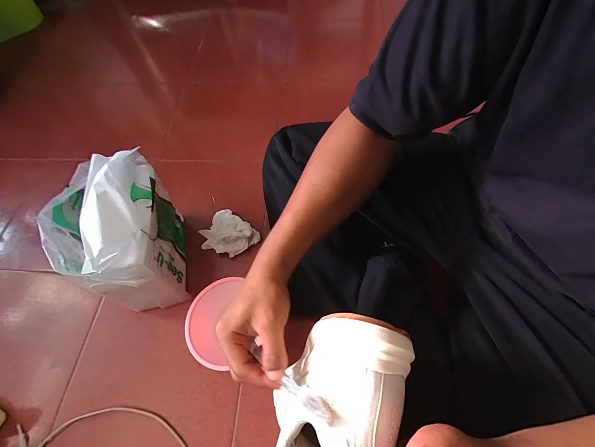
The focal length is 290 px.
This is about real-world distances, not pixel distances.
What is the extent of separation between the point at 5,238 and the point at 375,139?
2.748 feet

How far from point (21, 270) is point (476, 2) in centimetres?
87.1

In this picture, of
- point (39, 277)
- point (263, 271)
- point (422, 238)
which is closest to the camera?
point (263, 271)

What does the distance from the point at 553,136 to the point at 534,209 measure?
0.263ft

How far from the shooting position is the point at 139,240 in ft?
1.34

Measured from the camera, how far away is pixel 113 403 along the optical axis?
1.547 feet

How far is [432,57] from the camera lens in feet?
0.79

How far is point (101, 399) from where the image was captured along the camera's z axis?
0.47 meters

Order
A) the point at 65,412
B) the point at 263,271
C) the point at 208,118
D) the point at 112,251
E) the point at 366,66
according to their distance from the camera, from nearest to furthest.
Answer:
the point at 263,271 < the point at 112,251 < the point at 65,412 < the point at 208,118 < the point at 366,66

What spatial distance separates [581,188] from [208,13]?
1.39 m

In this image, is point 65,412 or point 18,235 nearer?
point 65,412

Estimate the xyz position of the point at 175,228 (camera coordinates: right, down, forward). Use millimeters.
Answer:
(-238, 9, 561)

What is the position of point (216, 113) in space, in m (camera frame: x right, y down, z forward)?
(-0.368, -0.501, 1.305)

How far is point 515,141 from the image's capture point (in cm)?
26.3

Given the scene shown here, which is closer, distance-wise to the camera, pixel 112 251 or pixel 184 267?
pixel 112 251

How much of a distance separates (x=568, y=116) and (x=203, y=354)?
49.3 centimetres

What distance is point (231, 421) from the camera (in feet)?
1.49

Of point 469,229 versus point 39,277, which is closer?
point 469,229

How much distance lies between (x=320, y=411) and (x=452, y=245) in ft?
0.99

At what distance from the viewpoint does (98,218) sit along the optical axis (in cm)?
38.2

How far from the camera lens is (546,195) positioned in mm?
267

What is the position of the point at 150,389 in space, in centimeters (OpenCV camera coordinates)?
(-24.7, 27.9, 48.2)

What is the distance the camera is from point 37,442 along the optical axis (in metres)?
0.46
